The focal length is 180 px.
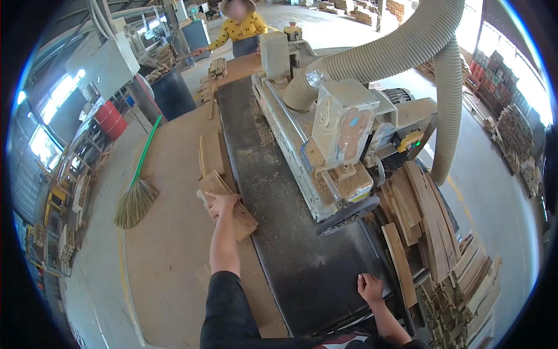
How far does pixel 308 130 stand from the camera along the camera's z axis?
667mm

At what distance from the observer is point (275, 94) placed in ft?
2.546

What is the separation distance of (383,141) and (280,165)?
0.457m

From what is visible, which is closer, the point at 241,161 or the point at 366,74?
the point at 366,74

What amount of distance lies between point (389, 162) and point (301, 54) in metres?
0.725

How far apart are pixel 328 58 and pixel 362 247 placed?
676 mm

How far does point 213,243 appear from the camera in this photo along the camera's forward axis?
395 millimetres

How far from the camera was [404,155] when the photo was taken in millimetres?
782

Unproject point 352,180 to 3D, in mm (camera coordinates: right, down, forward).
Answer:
(220, 34, 549)

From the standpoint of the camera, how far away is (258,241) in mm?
638

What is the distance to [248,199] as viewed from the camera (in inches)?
28.73

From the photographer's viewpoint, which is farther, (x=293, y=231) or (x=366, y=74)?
(x=293, y=231)

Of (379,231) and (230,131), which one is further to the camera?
(230,131)

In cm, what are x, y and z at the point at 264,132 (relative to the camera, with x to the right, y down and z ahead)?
(-10.1, -19.7, 91.7)

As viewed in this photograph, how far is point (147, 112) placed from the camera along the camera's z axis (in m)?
1.228

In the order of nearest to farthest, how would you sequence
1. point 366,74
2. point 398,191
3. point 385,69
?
point 385,69 < point 366,74 < point 398,191

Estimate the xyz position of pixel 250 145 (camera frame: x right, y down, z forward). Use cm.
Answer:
(-16.6, -12.4, 88.3)

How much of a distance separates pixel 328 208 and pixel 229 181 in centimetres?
47.4

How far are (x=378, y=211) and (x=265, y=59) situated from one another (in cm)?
85.5

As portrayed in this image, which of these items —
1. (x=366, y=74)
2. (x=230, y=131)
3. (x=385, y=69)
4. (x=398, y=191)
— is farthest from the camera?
(x=230, y=131)

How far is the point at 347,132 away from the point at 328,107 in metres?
0.077

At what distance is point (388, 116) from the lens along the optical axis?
489 mm

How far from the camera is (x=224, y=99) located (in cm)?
116.9
